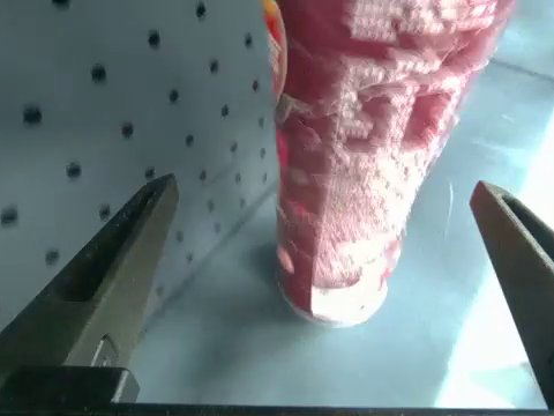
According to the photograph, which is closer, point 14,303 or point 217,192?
point 14,303

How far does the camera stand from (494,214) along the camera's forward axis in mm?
106

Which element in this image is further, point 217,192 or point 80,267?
point 217,192

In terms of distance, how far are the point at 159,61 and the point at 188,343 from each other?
14.5 centimetres

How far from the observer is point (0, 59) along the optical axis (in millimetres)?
98

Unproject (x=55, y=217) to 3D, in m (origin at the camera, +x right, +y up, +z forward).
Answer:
(-0.075, -0.003, 0.132)

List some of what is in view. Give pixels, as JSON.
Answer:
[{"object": "can", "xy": [374, 173]}]

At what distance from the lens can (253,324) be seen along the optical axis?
0.714 ft

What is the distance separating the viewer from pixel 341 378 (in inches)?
7.91

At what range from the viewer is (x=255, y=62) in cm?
18.2

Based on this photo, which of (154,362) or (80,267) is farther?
(154,362)

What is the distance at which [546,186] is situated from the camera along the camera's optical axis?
289mm

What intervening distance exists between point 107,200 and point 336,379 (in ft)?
0.48

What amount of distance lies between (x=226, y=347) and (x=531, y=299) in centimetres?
15.9

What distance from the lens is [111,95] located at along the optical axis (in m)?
0.13

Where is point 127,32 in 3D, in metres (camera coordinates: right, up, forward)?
(-0.047, 0.055, 0.122)

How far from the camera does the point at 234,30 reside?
0.16 m

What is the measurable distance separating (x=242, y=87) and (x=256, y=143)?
40 mm
